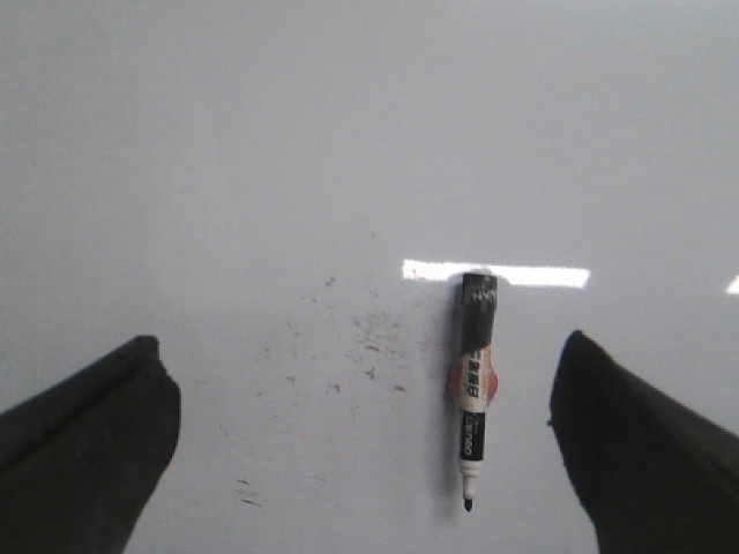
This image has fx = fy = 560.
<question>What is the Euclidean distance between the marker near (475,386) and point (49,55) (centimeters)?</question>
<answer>34.1</answer>
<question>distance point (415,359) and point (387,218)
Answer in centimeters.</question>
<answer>9.3</answer>
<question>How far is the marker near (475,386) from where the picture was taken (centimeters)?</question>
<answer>33.4</answer>
